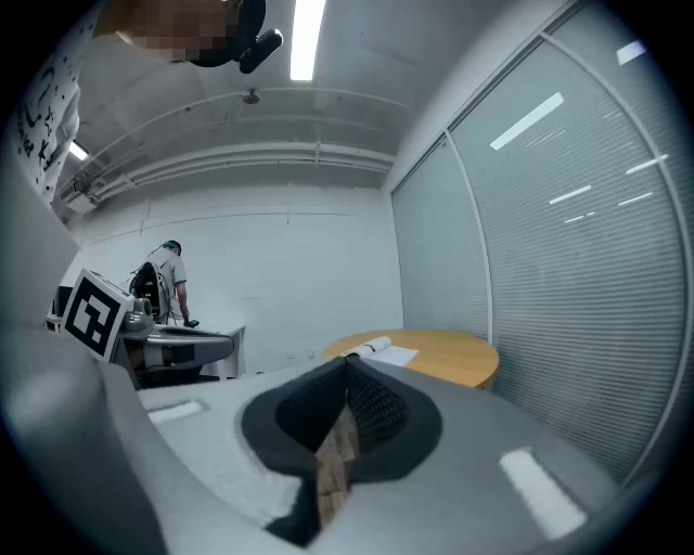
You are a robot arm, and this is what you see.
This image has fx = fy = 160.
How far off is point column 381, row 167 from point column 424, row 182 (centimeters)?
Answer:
~89 centimeters
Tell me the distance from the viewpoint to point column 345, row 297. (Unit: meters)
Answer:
~2.05 meters
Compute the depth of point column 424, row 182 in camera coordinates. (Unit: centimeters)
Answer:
~144 centimeters
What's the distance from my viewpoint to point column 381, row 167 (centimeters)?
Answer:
~203 centimeters
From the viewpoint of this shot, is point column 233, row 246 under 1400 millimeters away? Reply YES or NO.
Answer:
NO
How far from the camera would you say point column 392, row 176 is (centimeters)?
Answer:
~204 centimeters
